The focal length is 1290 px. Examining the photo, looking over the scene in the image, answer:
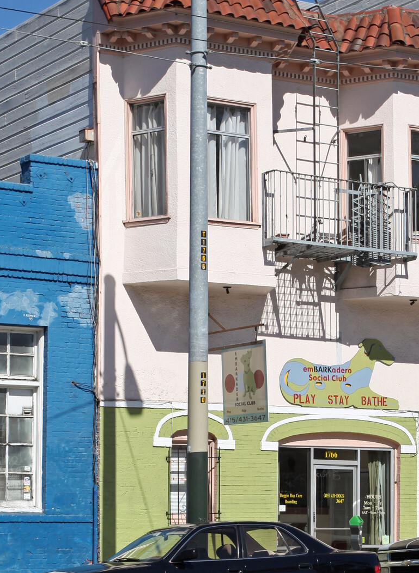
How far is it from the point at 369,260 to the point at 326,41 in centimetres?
386

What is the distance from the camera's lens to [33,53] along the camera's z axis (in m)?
22.7

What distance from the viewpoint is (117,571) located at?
547 inches

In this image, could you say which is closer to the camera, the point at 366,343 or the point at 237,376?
the point at 237,376

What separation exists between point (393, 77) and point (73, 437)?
326 inches

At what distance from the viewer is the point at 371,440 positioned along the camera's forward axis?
22.1 m

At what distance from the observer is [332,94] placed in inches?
892

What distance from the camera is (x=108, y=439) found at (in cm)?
1978

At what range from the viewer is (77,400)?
19651 millimetres

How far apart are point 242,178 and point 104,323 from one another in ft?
11.1

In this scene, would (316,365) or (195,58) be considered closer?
(195,58)

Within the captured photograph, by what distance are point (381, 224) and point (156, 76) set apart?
4.51 meters

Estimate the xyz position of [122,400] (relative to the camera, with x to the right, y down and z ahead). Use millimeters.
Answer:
(-1344, 1771, 19956)

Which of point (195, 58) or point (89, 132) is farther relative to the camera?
point (89, 132)

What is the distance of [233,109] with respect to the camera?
21152 mm

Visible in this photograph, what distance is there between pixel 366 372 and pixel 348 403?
66 cm

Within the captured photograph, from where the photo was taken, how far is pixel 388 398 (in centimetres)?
2226

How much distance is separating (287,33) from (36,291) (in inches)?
238

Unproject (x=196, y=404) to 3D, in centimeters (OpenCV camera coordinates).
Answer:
(-17, 151, 1651)

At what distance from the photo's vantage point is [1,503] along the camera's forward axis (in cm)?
1917

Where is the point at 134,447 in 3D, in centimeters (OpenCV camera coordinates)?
(-117, 250, 1992)
